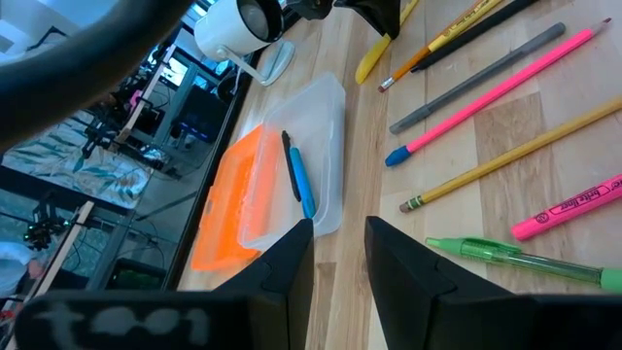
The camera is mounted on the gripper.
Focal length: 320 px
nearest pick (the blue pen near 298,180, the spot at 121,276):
the blue pen near 298,180
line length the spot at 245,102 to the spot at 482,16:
20.7 inches
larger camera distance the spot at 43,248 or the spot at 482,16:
the spot at 43,248
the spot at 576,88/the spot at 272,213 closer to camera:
the spot at 576,88
